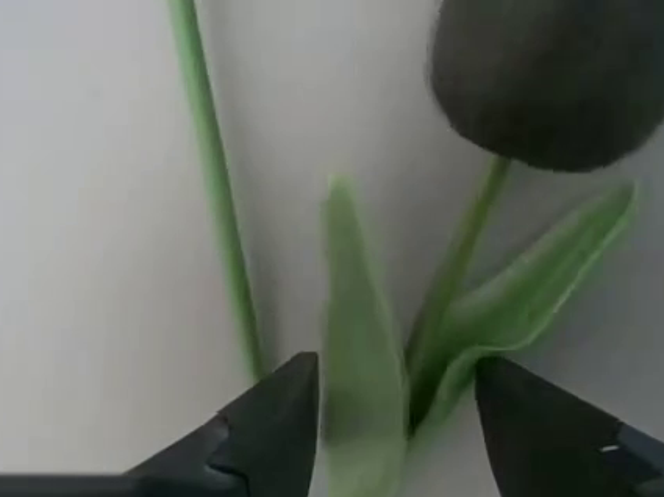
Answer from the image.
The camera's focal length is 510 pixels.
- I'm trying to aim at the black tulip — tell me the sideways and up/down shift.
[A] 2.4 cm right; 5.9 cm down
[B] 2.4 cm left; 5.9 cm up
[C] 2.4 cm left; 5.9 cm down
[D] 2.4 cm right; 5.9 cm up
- D
